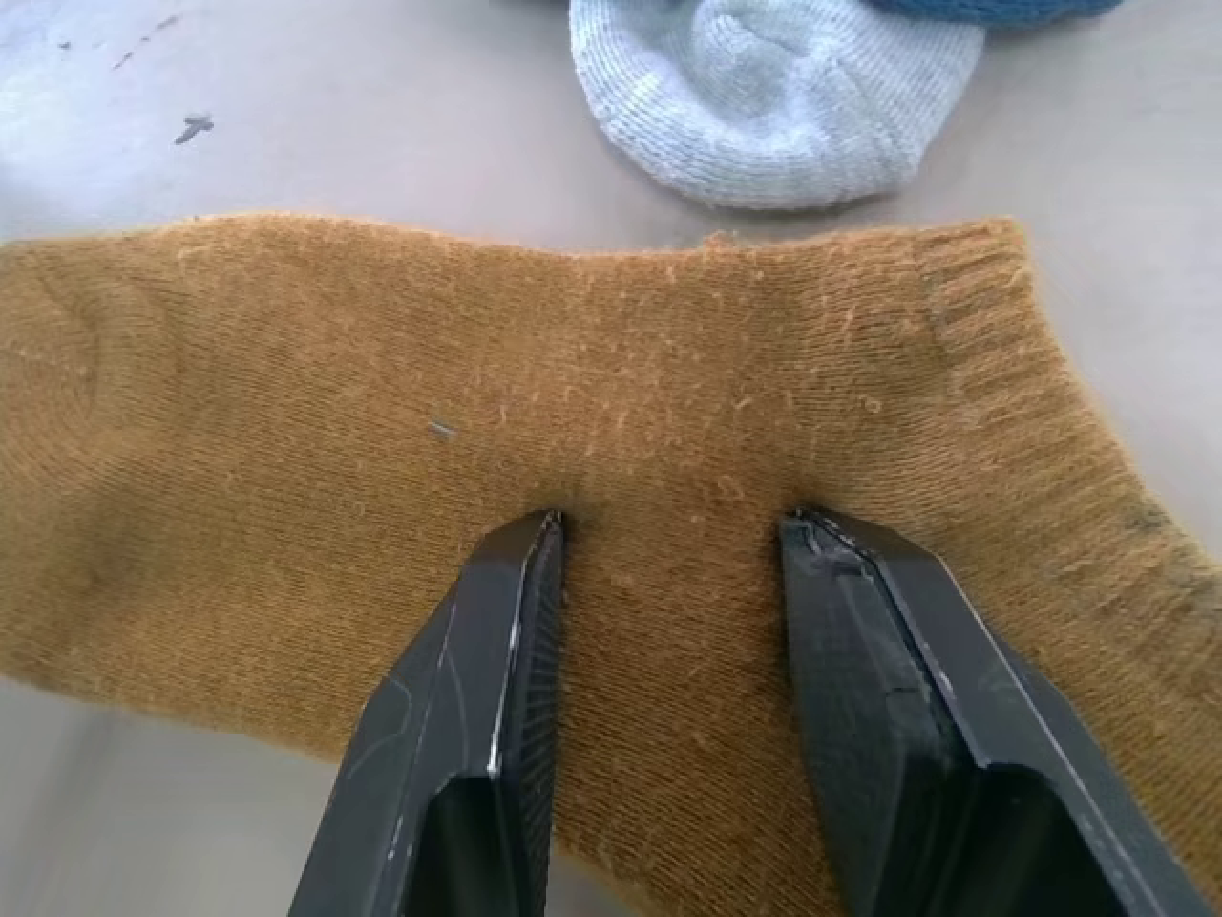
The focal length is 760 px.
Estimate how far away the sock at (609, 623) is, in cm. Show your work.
Physical size ~ 7.8 cm
Endpoints: (607, 878), (614, 256)
Apparent size = sqrt((614 - 607)**2 + (878 - 256)**2) = 622 px
Depth = focal length * physical size / apparent size = 760 * 7.8 / 622 = 9.5 cm
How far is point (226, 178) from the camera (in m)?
0.158
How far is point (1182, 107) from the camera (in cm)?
12.6
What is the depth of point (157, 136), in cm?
16.7
